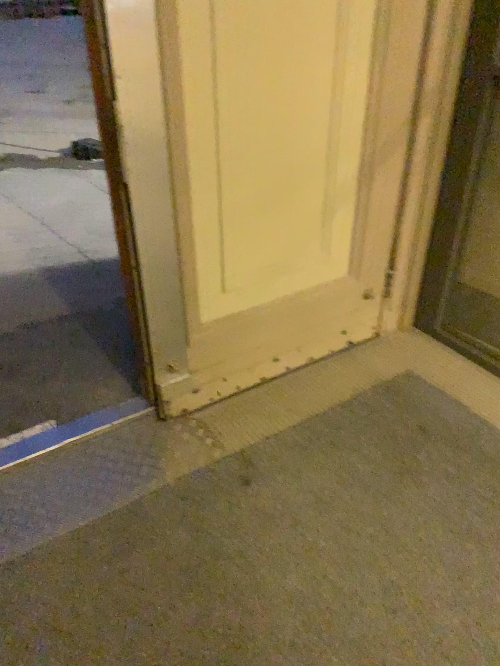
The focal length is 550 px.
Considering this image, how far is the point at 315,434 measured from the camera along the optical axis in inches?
80.1

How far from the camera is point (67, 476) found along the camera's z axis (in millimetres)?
1839

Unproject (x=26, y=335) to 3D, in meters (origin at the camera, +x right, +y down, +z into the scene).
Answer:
(-1.03, 0.05, 2.56)

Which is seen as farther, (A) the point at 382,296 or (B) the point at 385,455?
(A) the point at 382,296

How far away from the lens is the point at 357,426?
206 centimetres

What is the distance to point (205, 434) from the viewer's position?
203cm

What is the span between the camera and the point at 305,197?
1994 millimetres

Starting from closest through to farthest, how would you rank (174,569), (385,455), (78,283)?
(174,569) → (385,455) → (78,283)

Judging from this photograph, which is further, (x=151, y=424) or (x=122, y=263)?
(x=151, y=424)

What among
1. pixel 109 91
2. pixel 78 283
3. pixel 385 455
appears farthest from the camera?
pixel 78 283

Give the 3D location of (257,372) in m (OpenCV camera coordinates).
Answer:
(0.04, 0.19, 2.25)

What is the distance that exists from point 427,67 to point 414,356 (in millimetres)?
1165

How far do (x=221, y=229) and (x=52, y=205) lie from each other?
2.76 meters

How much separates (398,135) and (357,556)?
1505mm

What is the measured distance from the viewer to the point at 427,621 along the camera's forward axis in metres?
1.44

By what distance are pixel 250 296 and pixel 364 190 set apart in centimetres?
61

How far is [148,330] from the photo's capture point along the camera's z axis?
189 centimetres

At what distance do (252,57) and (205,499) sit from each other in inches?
54.1

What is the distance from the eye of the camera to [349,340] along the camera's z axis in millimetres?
2500

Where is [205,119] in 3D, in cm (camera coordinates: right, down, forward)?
(-13, -61, 164)

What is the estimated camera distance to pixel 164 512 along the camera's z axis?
5.70 feet

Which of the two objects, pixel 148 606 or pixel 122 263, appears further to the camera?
pixel 122 263

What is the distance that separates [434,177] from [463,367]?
2.66 feet
